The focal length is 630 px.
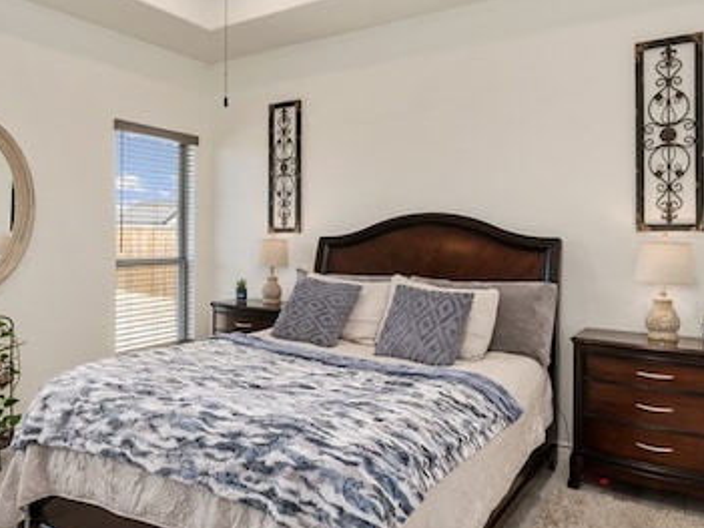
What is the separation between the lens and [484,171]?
4.06 metres

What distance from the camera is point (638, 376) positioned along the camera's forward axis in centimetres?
323

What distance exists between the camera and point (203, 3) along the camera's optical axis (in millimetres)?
4368

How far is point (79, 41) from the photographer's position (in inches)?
165

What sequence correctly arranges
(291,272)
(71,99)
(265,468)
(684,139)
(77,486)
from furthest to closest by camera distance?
(291,272)
(71,99)
(684,139)
(77,486)
(265,468)

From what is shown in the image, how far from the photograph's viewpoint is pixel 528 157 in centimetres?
392

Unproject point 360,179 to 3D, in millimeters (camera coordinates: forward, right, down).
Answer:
(4550, 49, -612)

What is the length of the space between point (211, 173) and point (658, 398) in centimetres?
369

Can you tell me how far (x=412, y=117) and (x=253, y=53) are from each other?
1.56 m

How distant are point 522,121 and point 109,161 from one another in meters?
2.85

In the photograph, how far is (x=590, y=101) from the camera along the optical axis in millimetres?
3724

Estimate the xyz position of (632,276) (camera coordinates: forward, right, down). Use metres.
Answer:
(3.64, 1.55, 0.06)

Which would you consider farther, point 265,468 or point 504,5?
point 504,5

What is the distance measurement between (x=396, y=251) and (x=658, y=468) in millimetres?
1894

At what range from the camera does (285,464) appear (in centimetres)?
187

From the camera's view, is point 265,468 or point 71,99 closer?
point 265,468

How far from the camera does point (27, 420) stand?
2495 millimetres

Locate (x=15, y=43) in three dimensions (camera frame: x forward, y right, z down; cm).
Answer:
(379, -213, -139)

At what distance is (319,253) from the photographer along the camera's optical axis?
458 cm

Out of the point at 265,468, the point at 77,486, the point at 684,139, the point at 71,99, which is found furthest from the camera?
the point at 71,99

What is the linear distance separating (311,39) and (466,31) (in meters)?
1.22

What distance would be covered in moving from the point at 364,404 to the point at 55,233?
2.79m

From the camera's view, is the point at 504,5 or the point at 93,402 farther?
the point at 504,5
